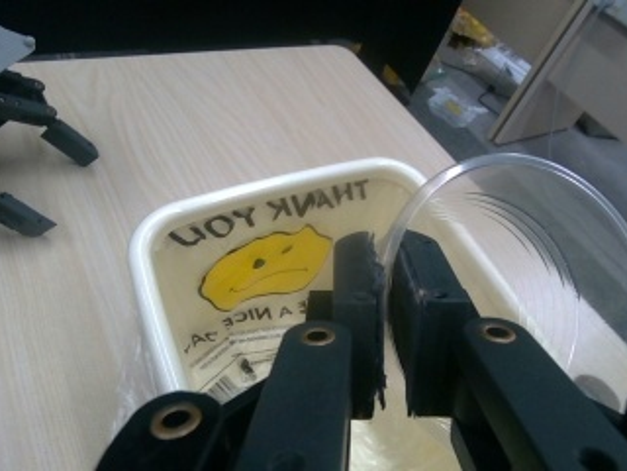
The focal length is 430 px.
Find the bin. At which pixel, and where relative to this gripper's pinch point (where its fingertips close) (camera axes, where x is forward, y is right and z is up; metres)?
(147, 295), offset (0.054, -0.079, -0.014)

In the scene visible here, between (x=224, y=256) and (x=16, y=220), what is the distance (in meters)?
0.17

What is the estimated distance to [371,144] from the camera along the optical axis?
0.49 metres

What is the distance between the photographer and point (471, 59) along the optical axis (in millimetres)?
2077

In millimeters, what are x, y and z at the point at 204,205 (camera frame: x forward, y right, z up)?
(200, -50, 14)

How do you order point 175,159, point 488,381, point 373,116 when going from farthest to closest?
point 373,116 > point 175,159 > point 488,381

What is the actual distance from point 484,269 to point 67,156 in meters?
0.36

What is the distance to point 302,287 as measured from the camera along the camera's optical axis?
0.30 m

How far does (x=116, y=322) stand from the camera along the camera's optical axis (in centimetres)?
30.5

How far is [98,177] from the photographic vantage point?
379mm

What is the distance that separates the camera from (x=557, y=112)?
1.76 meters

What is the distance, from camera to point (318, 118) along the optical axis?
0.50 m

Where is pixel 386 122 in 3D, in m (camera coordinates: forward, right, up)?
(0.525, 0.092, 0.140)

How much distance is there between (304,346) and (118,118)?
42.4 centimetres

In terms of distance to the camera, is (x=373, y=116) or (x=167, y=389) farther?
(x=373, y=116)

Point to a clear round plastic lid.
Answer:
(533, 265)

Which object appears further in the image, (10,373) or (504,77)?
(504,77)

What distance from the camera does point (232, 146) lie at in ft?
1.43

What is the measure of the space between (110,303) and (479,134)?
169.3 cm
